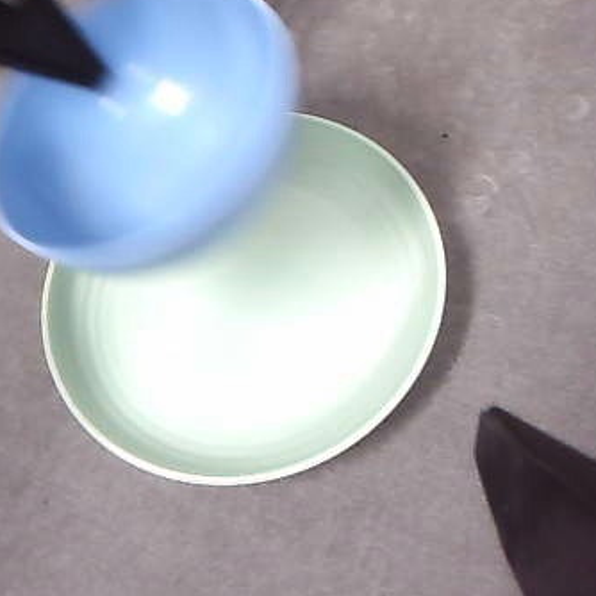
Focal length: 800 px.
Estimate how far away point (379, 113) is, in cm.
44.1
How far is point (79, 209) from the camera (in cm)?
35.8
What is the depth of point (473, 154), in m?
0.413
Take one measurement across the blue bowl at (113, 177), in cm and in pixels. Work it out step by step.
Real span ≈ 13.6 cm
Edge pixels: (20, 243), (268, 7)
Span in the image = sqrt((268 - 20)^2 + (243 - 7)^2) = 342 px
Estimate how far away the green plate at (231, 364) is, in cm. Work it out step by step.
Real span ≈ 18.9 cm
Edge pixels: (85, 428), (431, 213)
Span in the image = sqrt((431 - 85)^2 + (428 - 213)^2) = 407 px
Distance = focal length * real span / span in the image = 800 * 18.9 / 407 = 37.1 cm
